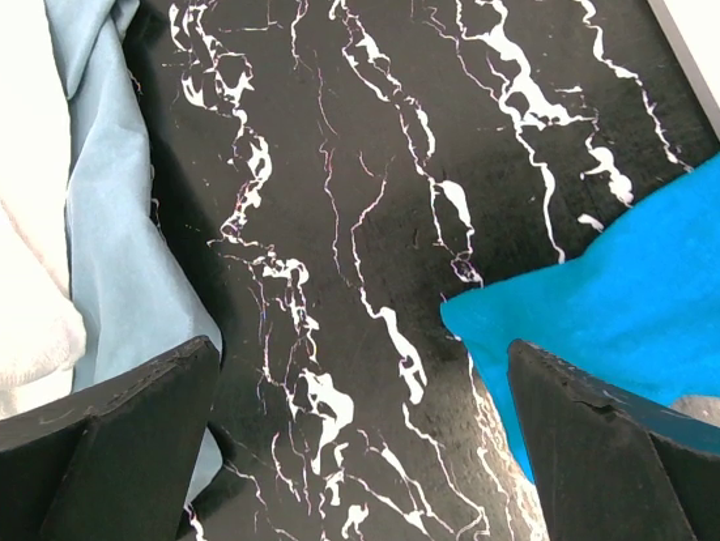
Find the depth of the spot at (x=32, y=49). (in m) 0.360m
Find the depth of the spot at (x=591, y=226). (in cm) 23.1cm
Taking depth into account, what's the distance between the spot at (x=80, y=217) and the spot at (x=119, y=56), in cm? 11.4cm
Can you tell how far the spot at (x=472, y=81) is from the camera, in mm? 259mm
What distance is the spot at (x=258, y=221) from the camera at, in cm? 31.1cm
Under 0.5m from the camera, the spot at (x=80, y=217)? Yep
